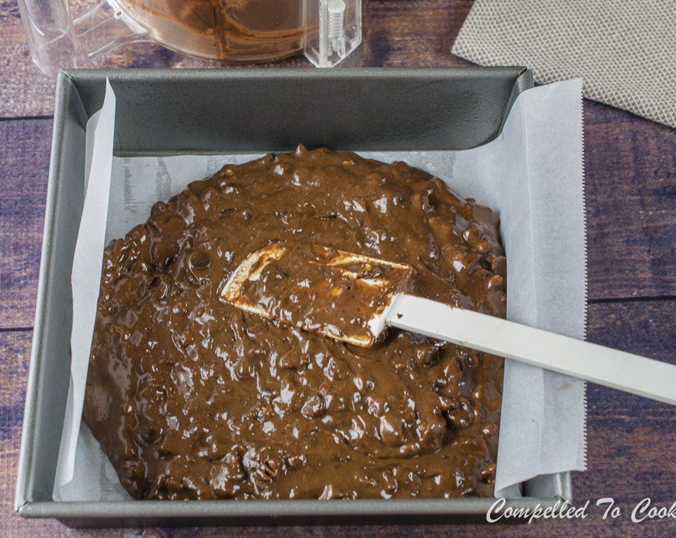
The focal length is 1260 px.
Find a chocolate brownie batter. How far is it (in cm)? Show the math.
Pixel: (283, 377)
Edges: (90, 363), (503, 316)
Apparent size = sqrt((503 - 90)^2 + (363 - 316)^2) = 416 px
Actual size: about 16.8 cm
Distance = focal length * actual size / apparent size = 1260 * 16.8 / 416 = 50.9 cm
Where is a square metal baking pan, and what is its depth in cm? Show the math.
Pixel: (238, 128)
Edges: (48, 513), (348, 71)
Apparent size = sqrt((348 - 48)^2 + (513 - 71)^2) = 534 px
Actual size: about 23.1 cm
Distance = focal length * actual size / apparent size = 1260 * 23.1 / 534 = 54.5 cm
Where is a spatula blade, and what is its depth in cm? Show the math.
Pixel: (318, 289)
Edges: (228, 279), (402, 291)
Apparent size = sqrt((402 - 228)^2 + (291 - 279)^2) = 174 px
Actual size: about 7.1 cm
Distance = focal length * actual size / apparent size = 1260 * 7.1 / 174 = 51.4 cm
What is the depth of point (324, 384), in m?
0.501
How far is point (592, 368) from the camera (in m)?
0.478
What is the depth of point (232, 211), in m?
0.540
